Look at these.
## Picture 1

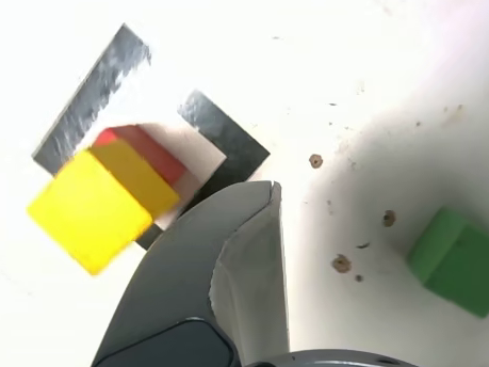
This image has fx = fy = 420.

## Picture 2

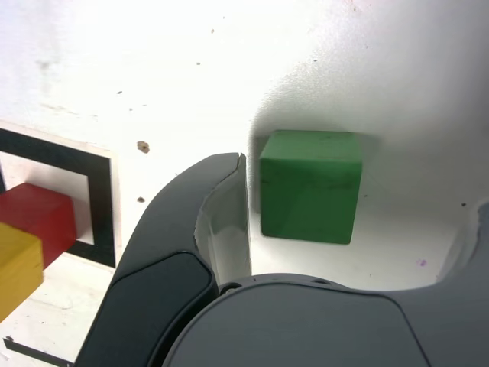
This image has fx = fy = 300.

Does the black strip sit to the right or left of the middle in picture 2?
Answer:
left
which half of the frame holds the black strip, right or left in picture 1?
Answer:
left
